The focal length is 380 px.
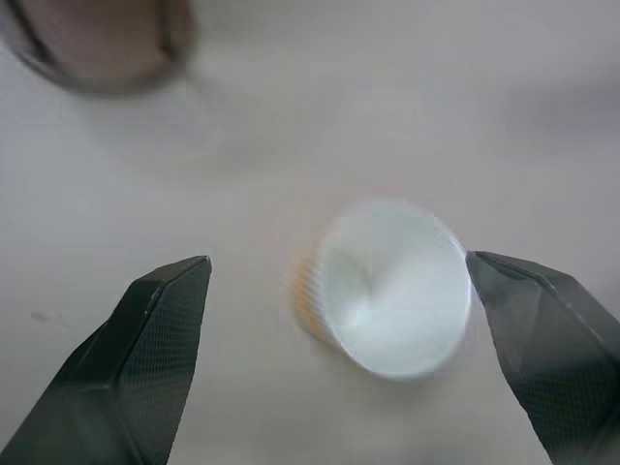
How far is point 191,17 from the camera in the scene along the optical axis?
0.814 ft

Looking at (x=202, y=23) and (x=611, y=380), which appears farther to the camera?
(x=202, y=23)

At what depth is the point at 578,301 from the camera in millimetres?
68

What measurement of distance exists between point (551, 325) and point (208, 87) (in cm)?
23.5

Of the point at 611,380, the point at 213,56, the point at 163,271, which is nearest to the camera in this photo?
the point at 611,380

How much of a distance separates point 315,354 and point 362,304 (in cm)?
4.3

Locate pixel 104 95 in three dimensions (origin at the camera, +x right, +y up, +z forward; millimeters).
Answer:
(-119, 81, 223)

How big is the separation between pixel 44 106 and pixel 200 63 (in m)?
0.094

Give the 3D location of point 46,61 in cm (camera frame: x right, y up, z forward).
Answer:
(-14.5, 9.6, 21.1)

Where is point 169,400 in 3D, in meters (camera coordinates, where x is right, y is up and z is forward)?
(-0.026, -0.032, 0.073)

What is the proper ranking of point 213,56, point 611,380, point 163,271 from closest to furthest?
1. point 611,380
2. point 163,271
3. point 213,56

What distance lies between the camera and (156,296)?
7.1 cm

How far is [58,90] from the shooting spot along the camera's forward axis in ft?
0.708

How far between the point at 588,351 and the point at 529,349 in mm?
14

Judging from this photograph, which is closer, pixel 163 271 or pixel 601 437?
pixel 601 437

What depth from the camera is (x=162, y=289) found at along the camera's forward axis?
0.241ft

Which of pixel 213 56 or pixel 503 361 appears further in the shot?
pixel 213 56

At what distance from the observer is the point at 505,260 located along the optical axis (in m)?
0.091

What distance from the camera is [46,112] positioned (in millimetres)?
213

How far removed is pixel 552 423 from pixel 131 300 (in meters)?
0.083

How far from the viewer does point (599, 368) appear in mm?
61

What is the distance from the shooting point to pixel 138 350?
6.2 centimetres

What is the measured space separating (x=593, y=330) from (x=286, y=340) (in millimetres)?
179
